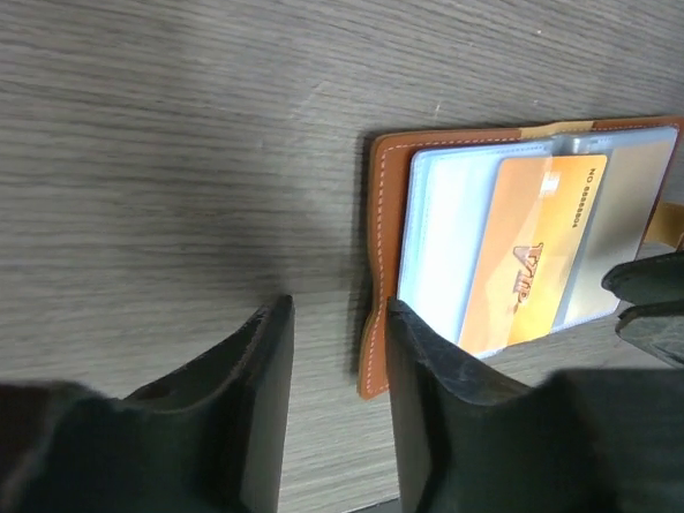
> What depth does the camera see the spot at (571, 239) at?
About 18.9 centimeters.
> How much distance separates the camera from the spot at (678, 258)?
About 17.7 centimeters.
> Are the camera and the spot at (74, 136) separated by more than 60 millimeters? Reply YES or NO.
YES.
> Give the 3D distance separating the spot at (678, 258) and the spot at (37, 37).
About 22.1 centimeters.
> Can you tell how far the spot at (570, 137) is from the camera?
About 16.7 centimeters.
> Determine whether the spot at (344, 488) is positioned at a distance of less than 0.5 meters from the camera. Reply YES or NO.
YES.
